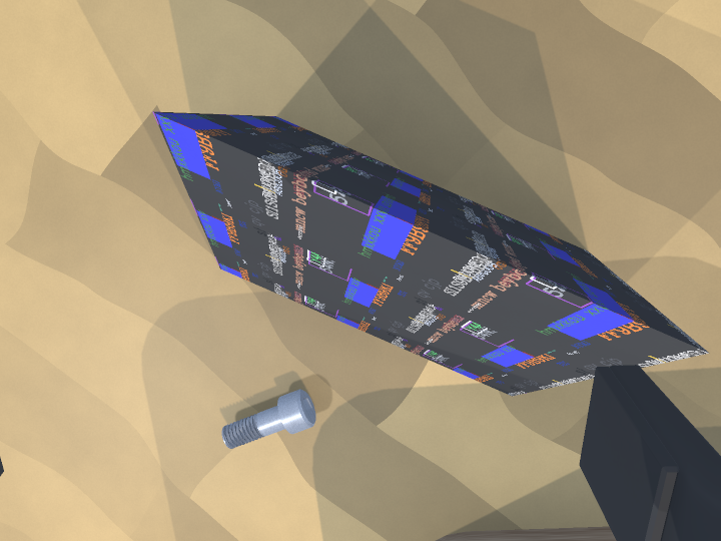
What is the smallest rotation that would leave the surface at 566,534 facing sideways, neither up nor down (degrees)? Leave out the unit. 0
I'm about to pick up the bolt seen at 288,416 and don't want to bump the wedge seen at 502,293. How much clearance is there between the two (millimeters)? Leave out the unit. 38
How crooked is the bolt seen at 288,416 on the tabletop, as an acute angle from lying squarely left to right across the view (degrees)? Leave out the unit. 24
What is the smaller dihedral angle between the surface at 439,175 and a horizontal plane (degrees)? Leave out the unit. 0
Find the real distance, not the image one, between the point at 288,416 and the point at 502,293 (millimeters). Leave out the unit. 151
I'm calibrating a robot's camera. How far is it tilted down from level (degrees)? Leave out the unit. 75
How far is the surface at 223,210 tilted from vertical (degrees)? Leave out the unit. 31
